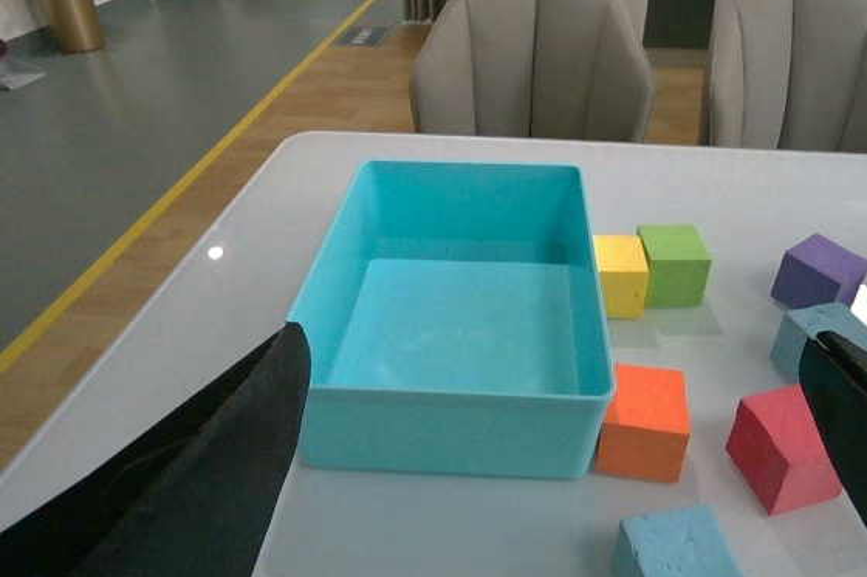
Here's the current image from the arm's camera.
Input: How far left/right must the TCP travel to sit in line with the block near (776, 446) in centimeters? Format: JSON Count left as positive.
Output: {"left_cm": -18.0}
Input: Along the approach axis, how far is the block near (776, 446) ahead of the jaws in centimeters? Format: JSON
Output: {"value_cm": 20.2}
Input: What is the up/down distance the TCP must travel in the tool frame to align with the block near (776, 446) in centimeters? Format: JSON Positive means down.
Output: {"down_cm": 26.8}
